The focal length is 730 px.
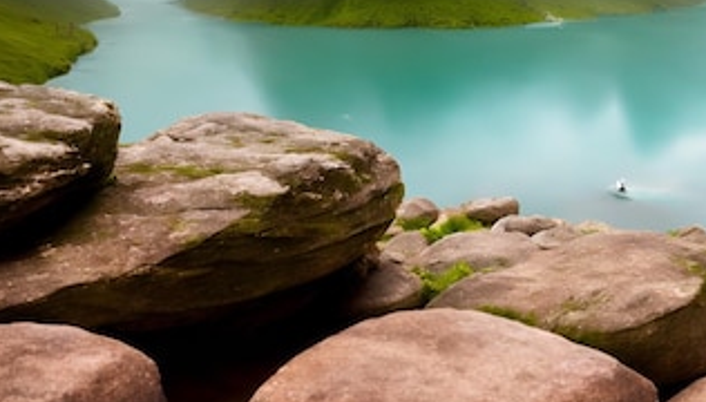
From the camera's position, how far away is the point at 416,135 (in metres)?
50.2

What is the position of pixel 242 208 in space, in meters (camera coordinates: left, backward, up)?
(1.76, -12.64, -0.11)

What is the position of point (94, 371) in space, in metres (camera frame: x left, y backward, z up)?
(3.16, -10.06, -2.12)

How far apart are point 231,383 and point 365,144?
17.7 ft

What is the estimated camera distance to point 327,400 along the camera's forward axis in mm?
10260

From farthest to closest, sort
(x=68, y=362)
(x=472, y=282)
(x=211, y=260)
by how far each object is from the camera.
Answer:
1. (x=472, y=282)
2. (x=211, y=260)
3. (x=68, y=362)

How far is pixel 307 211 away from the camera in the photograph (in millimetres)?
13205

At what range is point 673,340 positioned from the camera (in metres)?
11.6

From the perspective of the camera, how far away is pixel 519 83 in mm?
73276

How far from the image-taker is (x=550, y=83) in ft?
236

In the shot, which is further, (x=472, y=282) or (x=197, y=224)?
(x=472, y=282)

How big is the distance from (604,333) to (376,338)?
12.3ft

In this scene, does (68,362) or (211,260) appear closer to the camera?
(68,362)

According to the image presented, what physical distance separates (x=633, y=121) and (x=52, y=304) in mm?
47428

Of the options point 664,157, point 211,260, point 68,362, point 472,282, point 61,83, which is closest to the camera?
point 68,362

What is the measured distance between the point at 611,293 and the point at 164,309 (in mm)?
7480

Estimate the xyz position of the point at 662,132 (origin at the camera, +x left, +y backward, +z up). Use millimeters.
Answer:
(-21096, -47236, 4599)

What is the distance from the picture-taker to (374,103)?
65164mm

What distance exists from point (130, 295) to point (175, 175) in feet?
9.62

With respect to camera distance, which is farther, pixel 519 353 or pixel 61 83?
pixel 61 83

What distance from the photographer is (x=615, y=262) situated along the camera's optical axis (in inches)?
543

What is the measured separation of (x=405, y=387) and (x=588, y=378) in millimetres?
2595

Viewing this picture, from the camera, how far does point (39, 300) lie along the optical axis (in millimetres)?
11606
